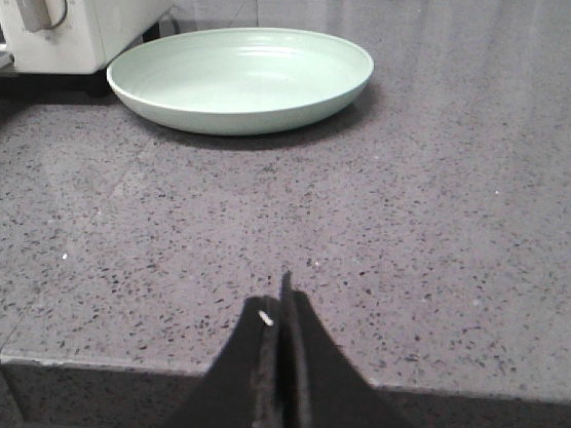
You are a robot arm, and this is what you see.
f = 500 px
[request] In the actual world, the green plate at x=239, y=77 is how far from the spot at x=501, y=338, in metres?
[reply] 0.302 m
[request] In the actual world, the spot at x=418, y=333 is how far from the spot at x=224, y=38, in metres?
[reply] 0.348 m
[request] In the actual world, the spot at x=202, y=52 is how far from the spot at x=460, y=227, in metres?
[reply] 0.292 m
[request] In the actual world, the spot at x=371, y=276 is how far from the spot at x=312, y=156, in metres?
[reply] 0.112 m
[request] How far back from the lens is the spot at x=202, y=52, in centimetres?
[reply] 44.3 cm
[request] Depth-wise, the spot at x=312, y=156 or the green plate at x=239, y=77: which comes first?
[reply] the spot at x=312, y=156
